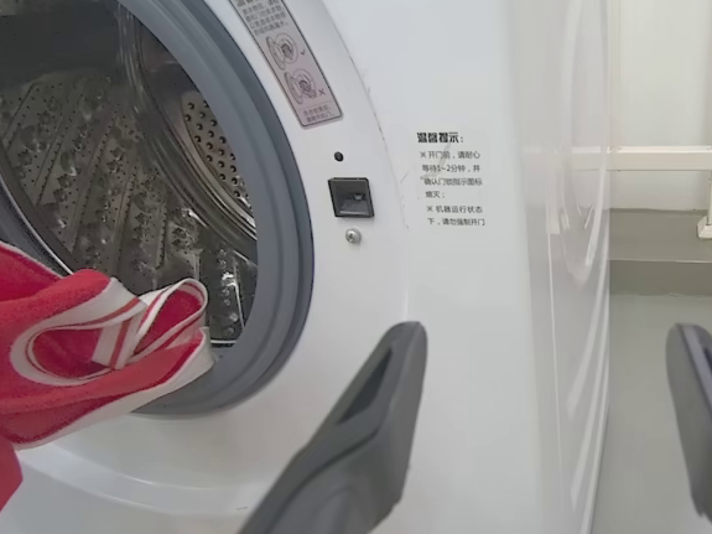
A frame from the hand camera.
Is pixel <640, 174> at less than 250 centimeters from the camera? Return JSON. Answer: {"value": true}
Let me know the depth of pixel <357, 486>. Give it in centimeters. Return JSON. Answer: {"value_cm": 8.0}
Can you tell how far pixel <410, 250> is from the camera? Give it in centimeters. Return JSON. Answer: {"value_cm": 31.6}
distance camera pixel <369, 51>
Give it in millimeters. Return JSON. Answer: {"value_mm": 281}
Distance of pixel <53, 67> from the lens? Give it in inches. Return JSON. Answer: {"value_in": 26.7}
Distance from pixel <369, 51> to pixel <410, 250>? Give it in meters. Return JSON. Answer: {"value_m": 0.096}
